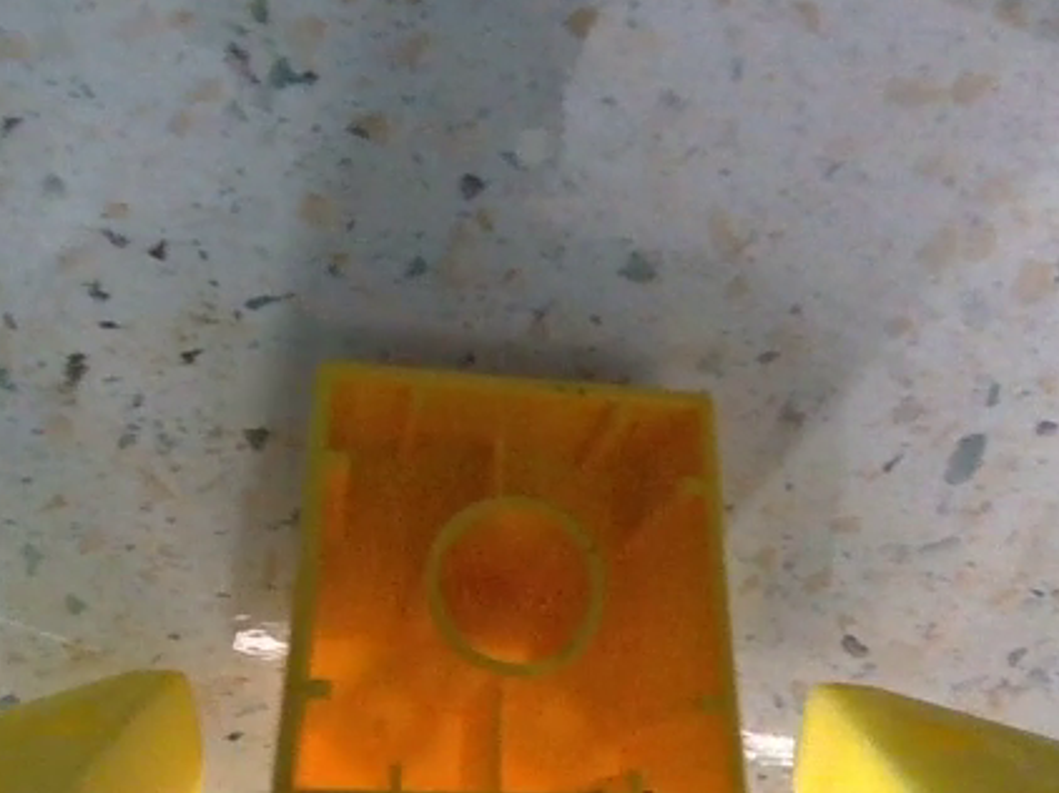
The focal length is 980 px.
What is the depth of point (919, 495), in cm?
9.4
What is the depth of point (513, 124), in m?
0.077
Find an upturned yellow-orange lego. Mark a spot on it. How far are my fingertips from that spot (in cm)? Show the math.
Where the fingertips would meet: pixel (494, 731), depth ≈ 9.3 cm
Upturned yellow-orange lego: pixel (515, 596), depth ≈ 7.9 cm
Forward = object depth - fingertip depth = 7.9 - 9.3 = -1.4 cm
Right of the fingertips ≈ 0.1 cm
Down from the fingertips ≈ -1.6 cm
Total distance = sqrt(forward^2 + right^2 + down^2) = sqrt((-1.4)^2 + 0.1^2 + (-1.6)^2) = 2.1 cm
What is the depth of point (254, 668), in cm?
9.4
